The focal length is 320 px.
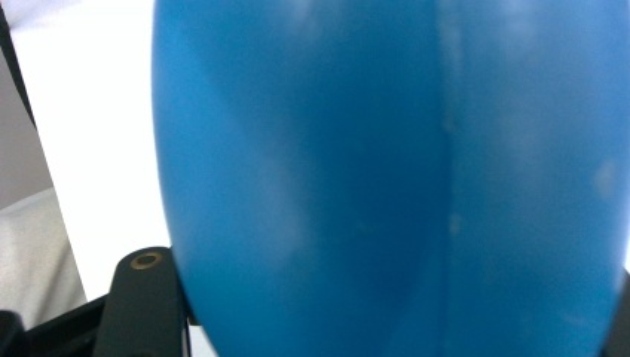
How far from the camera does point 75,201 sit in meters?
0.21

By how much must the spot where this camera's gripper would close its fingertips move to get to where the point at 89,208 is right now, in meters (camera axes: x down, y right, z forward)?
(0.013, -0.152, 0.092)

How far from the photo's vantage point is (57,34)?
11.53 inches

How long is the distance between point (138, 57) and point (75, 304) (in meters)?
0.27

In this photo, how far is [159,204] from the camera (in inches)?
8.04

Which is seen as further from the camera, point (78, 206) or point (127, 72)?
point (127, 72)

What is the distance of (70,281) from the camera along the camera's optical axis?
1.117ft

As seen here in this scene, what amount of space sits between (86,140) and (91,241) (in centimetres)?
8.1

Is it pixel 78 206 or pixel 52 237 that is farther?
pixel 52 237

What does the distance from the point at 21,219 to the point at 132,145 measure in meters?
0.23

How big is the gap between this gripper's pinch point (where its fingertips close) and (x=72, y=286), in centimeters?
36.9

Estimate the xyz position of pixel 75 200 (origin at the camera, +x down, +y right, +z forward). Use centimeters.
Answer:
(1.4, -15.5, 20.8)

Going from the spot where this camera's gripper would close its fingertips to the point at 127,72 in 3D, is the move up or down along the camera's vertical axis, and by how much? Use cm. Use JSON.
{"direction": "up", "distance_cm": 9.4}

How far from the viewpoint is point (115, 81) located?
26.1 centimetres

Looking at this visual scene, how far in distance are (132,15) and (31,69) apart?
0.318 feet

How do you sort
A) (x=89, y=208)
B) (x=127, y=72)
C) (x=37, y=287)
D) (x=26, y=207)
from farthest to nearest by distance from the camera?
(x=26, y=207), (x=37, y=287), (x=127, y=72), (x=89, y=208)

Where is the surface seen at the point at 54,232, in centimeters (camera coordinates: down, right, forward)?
(5.8, -27.4, 33.7)

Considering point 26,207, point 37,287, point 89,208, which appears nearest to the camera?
point 89,208

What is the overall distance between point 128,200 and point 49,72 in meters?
0.16

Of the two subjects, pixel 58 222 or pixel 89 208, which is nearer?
pixel 89 208

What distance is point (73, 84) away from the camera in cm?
26.0

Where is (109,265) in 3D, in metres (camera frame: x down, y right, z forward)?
(0.051, -0.119, 0.186)

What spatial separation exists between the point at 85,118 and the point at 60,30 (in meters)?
0.12

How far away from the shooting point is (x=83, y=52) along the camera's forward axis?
0.28 metres

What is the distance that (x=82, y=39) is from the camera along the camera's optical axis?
289mm

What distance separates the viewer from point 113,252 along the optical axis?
0.19 m
